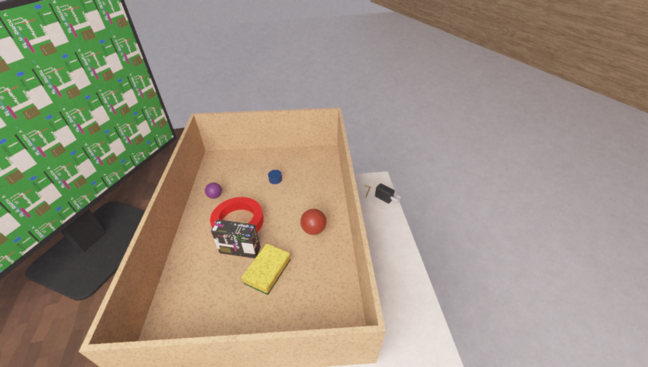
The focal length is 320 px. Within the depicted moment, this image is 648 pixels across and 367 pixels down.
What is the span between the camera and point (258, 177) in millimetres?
838

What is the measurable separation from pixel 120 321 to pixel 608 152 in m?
2.869

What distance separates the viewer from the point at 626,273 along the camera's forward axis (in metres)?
1.508

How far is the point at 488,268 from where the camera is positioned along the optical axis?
1.533 meters

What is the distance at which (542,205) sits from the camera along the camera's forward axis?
72.31 inches

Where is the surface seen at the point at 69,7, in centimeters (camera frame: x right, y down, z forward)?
(-41.7, -28.8, 52.3)

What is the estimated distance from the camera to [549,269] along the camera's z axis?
1527mm

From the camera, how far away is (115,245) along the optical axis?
675 mm

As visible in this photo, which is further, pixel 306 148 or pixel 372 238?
pixel 306 148

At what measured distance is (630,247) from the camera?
161.7 centimetres

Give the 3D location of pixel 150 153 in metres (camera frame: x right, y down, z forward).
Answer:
(-0.406, -0.071, 0.750)

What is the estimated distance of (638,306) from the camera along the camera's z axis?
139.0 cm

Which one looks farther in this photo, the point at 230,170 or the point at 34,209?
the point at 230,170

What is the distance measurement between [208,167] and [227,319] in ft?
1.462

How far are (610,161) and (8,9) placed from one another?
2.885 meters

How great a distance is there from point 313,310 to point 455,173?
1736 mm

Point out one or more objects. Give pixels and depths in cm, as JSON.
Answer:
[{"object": "cap", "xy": [275, 177], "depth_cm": 80.8}, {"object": "monitor", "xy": [72, 138], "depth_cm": 57.7}, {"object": "plug", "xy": [386, 193], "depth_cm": 75.0}, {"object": "box", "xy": [236, 238], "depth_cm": 61.6}]

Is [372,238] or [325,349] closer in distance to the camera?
[325,349]
